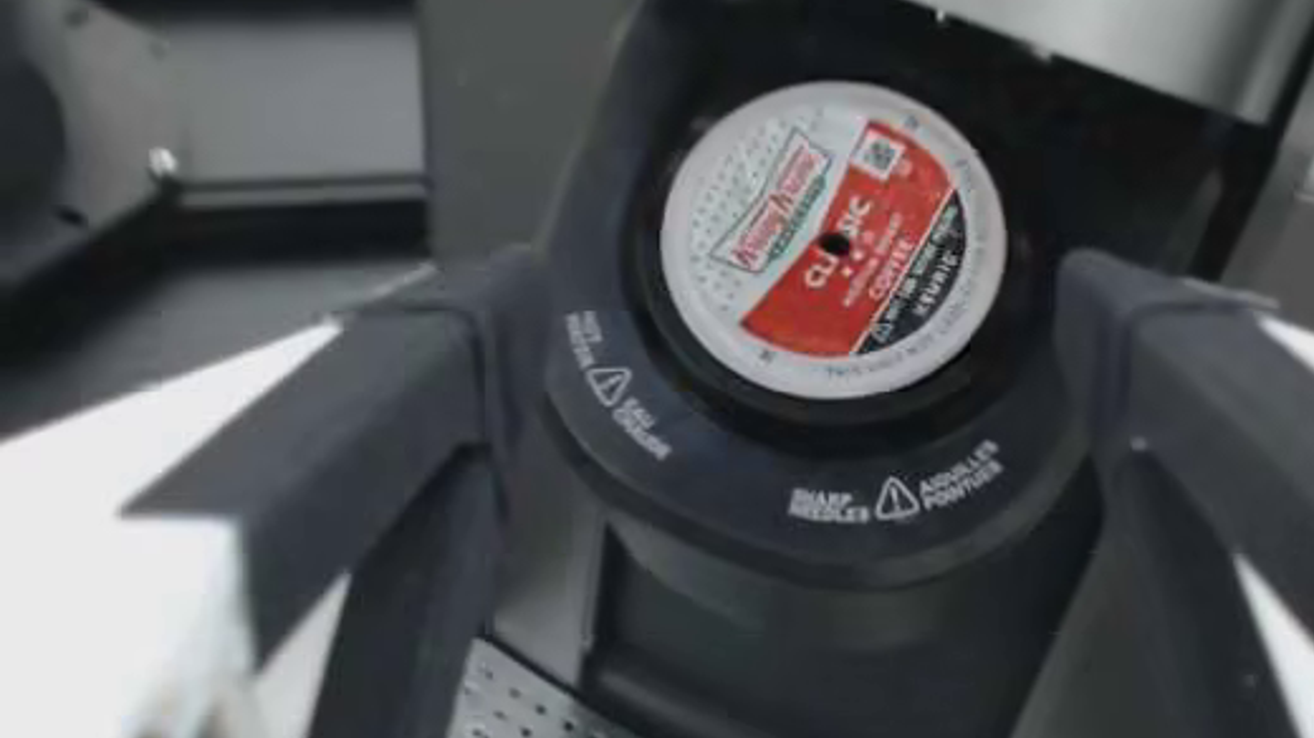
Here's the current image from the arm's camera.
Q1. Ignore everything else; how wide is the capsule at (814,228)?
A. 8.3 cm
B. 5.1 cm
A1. B

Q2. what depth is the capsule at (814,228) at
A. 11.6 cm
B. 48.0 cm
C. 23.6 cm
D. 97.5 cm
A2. C

